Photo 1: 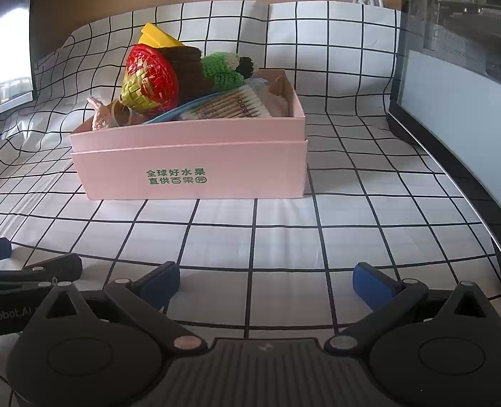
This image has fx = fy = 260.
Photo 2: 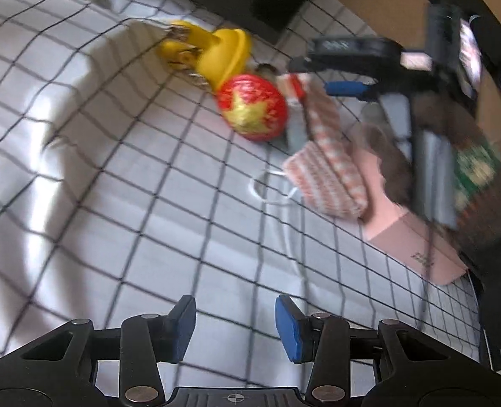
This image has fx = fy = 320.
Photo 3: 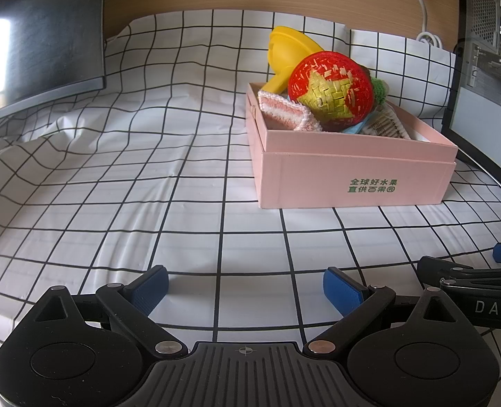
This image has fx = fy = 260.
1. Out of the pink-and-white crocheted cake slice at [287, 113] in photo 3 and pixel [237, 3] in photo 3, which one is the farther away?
Checking the pink-and-white crocheted cake slice at [287, 113] in photo 3 against pixel [237, 3] in photo 3, the farther from the camera turns out to be pixel [237, 3] in photo 3.
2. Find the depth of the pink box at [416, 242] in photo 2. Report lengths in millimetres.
The camera sees the pink box at [416, 242] in photo 2 at a depth of 363 millimeters.
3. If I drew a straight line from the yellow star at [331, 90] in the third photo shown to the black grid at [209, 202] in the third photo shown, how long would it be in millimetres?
Between the yellow star at [331, 90] in the third photo shown and the black grid at [209, 202] in the third photo shown, the distance is 138 millimeters.
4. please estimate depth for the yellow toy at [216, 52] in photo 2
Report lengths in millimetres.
The camera sees the yellow toy at [216, 52] in photo 2 at a depth of 323 millimeters.
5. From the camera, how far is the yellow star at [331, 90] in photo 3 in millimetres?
Measured from the camera, the yellow star at [331, 90] in photo 3 is 185 millimeters away.
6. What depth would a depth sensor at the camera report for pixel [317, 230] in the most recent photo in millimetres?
The camera sees pixel [317, 230] in the most recent photo at a depth of 197 millimeters.
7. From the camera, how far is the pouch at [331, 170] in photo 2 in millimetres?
Along the camera's viewing axis, the pouch at [331, 170] in photo 2 is 333 millimeters out.
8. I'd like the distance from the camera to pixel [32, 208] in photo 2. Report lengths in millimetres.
The z-distance from the camera to pixel [32, 208] in photo 2 is 165 millimeters.
